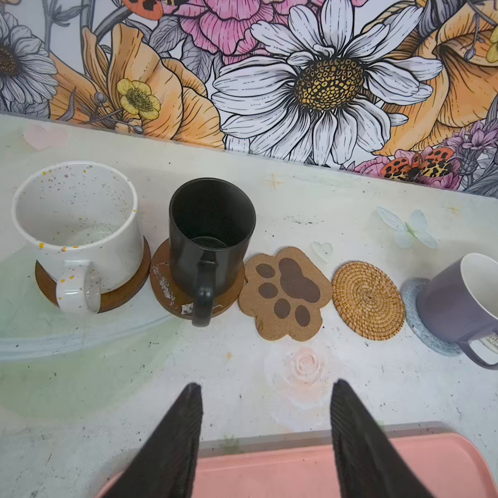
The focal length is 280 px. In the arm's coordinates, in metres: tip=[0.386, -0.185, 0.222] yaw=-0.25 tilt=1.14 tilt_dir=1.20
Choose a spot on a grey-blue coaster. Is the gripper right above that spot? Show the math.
Grey-blue coaster: at (412, 287)
Spot straight below the gripper: (204, 447)
Offset right in the picture: about 0.278 m
Offset up in the picture: about 0.184 m
Picture right, in the arm's axes = (cos(yaw), sin(yaw)) = (cos(-0.25), sin(-0.25)) = (0.969, -0.247)
Picture up, in the arm's axes = (-sin(yaw), cos(yaw)) = (0.247, 0.969)
Move = offset right * picture right + offset up * picture up = 0.278 * (0.969, -0.247) + 0.184 * (0.247, 0.969) = (0.315, 0.110) m
Goal = tip + move = (0.386, -0.185) + (0.315, 0.110) = (0.701, -0.075) m
Length of the move = sqrt(0.315^2 + 0.110^2) = 0.334 m
Lined up (within 0.02 m)? 0.334 >= 0.02, so no
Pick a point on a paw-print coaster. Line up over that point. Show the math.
Paw-print coaster: at (284, 294)
Spot straight below the gripper: (204, 447)
Offset right in the picture: about 0.078 m
Offset up in the picture: about 0.147 m
Picture right, in the arm's axes = (cos(yaw), sin(yaw)) = (cos(-0.25), sin(-0.25)) = (0.969, -0.247)
Picture up, in the arm's axes = (-sin(yaw), cos(yaw)) = (0.247, 0.969)
Move = offset right * picture right + offset up * picture up = 0.078 * (0.969, -0.247) + 0.147 * (0.247, 0.969) = (0.112, 0.123) m
Goal = tip + move = (0.386, -0.185) + (0.112, 0.123) = (0.498, -0.062) m
Length of the move = sqrt(0.112^2 + 0.123^2) = 0.166 m
Lined up before the move (within 0.02 m)? 0.166 >= 0.02, so no
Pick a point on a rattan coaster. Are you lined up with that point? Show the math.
Rattan coaster: at (367, 301)
Spot straight below the gripper: (204, 447)
Offset right in the picture: about 0.197 m
Offset up in the picture: about 0.153 m
Picture right, in the arm's axes = (cos(yaw), sin(yaw)) = (cos(-0.25), sin(-0.25)) = (0.969, -0.247)
Picture up, in the arm's axes = (-sin(yaw), cos(yaw)) = (0.247, 0.969)
Move = offset right * picture right + offset up * picture up = 0.197 * (0.969, -0.247) + 0.153 * (0.247, 0.969) = (0.229, 0.100) m
Goal = tip + move = (0.386, -0.185) + (0.229, 0.100) = (0.615, -0.085) m
Length of the move = sqrt(0.229^2 + 0.100^2) = 0.250 m
Lined up (within 0.02 m)? 0.250 >= 0.02, so no
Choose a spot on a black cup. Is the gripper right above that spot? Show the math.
Black cup: at (213, 213)
Spot straight below the gripper: (204, 447)
Offset right in the picture: about -0.023 m (measured parallel to the ground, though from here the point appears right of the landing spot)
Offset up in the picture: about 0.196 m
Picture right, in the arm's axes = (cos(yaw), sin(yaw)) = (cos(-0.25), sin(-0.25)) = (0.969, -0.247)
Picture up, in the arm's axes = (-sin(yaw), cos(yaw)) = (0.247, 0.969)
Move = offset right * picture right + offset up * picture up = -0.023 * (0.969, -0.247) + 0.196 * (0.247, 0.969) = (0.026, 0.196) m
Goal = tip + move = (0.386, -0.185) + (0.026, 0.196) = (0.412, 0.011) m
Length of the move = sqrt(0.026^2 + 0.196^2) = 0.198 m
Lined up (within 0.02 m)? 0.198 >= 0.02, so no
